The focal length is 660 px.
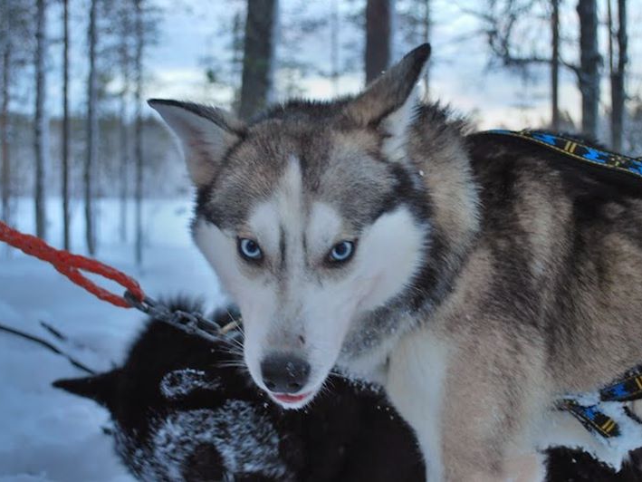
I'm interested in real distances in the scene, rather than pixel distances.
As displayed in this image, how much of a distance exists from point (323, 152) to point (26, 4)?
66.6ft

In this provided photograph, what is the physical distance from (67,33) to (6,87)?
610 cm

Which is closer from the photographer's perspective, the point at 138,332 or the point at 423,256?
the point at 423,256

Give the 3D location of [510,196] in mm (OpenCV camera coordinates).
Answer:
(655, -155, 2298)

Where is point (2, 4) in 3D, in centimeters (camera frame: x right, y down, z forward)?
(-912, -677, 1884)

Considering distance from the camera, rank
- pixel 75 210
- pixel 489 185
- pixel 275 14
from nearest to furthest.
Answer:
pixel 489 185 < pixel 275 14 < pixel 75 210

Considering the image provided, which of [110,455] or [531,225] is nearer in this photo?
[531,225]

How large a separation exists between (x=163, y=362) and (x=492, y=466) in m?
1.57

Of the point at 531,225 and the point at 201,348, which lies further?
the point at 201,348

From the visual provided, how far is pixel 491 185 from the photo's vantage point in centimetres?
232

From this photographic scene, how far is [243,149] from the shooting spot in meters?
2.26

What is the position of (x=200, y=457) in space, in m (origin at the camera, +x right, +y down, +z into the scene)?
(-0.49, 0.89, 2.71)

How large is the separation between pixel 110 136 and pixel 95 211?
23462mm

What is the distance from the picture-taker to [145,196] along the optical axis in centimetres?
6994

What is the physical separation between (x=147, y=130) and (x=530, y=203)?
157ft

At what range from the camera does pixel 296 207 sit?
77.5 inches

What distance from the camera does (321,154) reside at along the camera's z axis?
211 centimetres

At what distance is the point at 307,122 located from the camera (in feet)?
7.52

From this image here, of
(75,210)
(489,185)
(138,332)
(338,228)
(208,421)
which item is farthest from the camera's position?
(75,210)

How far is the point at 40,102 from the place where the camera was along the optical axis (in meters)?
18.9

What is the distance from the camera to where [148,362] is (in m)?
3.08

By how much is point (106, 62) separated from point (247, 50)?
19821mm

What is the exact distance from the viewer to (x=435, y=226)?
2180mm
